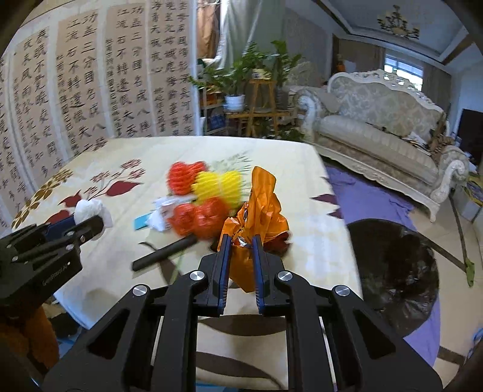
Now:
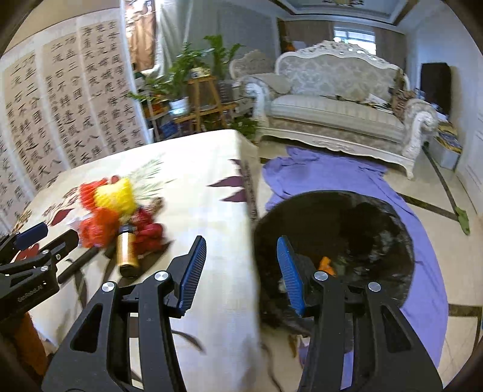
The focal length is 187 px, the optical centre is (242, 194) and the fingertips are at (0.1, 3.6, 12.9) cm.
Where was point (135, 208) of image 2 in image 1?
[239, 203]
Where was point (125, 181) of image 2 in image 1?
[233, 174]
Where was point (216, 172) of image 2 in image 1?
[314, 186]
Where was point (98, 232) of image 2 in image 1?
[208, 222]
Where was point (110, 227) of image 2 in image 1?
[222, 219]
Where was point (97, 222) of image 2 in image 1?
[206, 211]
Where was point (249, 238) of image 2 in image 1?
[352, 251]
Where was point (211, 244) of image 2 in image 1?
[328, 251]
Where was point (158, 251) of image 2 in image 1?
[276, 252]
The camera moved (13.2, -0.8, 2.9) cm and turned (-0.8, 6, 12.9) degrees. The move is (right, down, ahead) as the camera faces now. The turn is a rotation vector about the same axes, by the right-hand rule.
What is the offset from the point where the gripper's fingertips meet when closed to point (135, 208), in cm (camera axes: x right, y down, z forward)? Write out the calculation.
Same point in image 1: (239, 203)
Lens distortion: too large to triangulate
Depth by eye ≈ 24.4 cm
Right of the camera ≈ -15.9 cm
Down from the camera ≈ 2.1 cm
From the fingertips = (right, down, depth) - fingertips = (-15.9, 2.1, 24.4) - (0.1, 3.6, 12.9) = (-16.0, -1.5, 11.5) cm
Is that point where the fingertips would close? no
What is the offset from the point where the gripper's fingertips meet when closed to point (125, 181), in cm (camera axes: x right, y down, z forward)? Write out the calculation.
Same point in image 1: (233, 174)
Lens distortion: too large to triangulate
Depth by eye ≈ 23.2 cm
Right of the camera ≈ -17.0 cm
Down from the camera ≈ -1.9 cm
From the fingertips = (right, down, depth) - fingertips = (-17.0, -1.9, 23.2) - (0.1, 3.6, 12.9) = (-17.1, -5.5, 10.3) cm
Is that point where the fingertips would close? no
